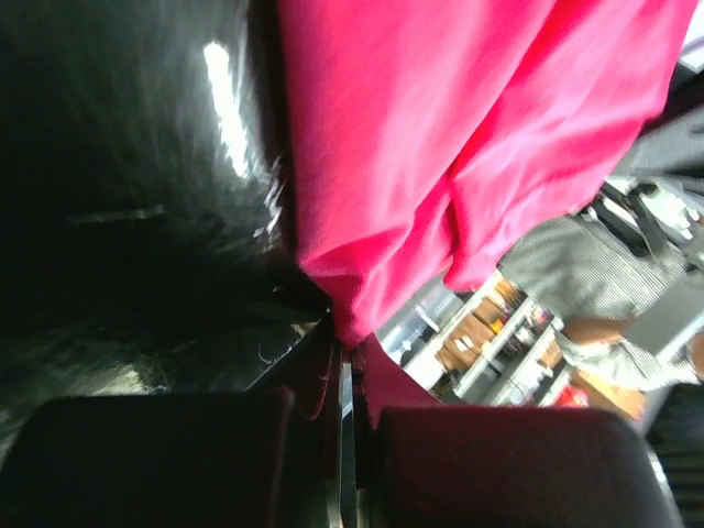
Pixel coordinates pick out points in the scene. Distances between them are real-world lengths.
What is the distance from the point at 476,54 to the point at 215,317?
0.066 metres

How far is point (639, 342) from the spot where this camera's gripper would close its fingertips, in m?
1.046

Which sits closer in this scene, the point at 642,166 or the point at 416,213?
the point at 416,213

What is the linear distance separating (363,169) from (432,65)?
0.019 metres

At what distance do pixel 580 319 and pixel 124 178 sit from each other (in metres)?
1.530

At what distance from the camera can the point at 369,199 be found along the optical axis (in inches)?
3.10

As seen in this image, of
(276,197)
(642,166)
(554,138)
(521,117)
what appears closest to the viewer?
(276,197)

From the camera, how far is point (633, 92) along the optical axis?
5.94 inches

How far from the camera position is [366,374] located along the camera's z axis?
0.295ft

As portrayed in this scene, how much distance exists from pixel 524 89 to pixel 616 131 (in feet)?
0.308

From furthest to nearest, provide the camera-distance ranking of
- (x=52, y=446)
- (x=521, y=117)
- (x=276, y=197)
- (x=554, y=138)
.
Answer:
(x=554, y=138) → (x=521, y=117) → (x=276, y=197) → (x=52, y=446)

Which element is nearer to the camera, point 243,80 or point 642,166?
point 243,80

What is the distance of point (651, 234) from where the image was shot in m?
1.224

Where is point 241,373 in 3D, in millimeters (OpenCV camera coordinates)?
(-31, 29, 117)

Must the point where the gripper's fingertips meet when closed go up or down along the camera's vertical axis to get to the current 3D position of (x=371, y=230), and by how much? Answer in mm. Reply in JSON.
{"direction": "up", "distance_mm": 27}

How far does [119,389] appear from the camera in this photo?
71 millimetres

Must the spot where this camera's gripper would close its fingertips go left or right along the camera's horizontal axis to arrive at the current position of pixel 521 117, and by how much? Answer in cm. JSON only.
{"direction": "right", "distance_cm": 4.3}

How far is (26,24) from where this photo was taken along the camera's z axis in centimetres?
2.8

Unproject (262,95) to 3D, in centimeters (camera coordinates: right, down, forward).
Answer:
(-1.1, -2.0, 5.0)

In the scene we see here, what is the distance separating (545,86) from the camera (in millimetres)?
99

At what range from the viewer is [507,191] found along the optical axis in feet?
0.466

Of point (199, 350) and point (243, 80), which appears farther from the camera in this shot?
point (199, 350)

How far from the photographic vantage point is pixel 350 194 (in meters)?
0.074

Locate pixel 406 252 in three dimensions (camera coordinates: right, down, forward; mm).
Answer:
(15, -4, 122)

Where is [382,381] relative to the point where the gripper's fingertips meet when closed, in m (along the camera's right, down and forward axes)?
(0.008, 0.003, -0.063)

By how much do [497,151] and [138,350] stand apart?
0.318ft

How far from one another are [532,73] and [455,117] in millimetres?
24
